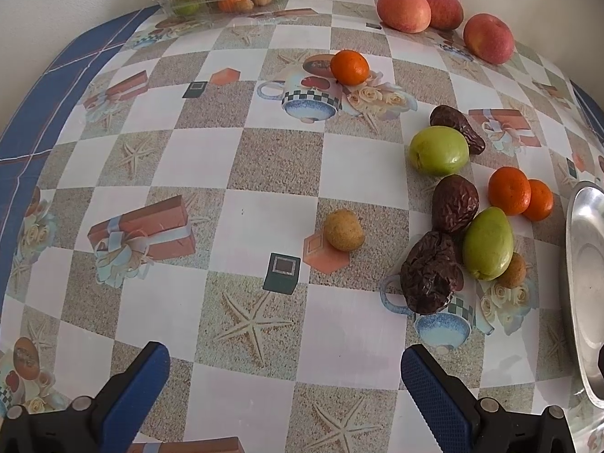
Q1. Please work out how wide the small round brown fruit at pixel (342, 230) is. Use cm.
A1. Probably around 2.2 centimetres.

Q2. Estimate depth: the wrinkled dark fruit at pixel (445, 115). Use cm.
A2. The depth is 17.3 centimetres.

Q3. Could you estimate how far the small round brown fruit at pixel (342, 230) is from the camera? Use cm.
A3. Roughly 16.1 centimetres.

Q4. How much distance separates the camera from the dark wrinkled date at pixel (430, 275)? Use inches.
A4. 5.5 inches.

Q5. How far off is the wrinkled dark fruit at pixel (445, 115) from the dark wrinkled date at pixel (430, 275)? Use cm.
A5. 13.8 centimetres or so.

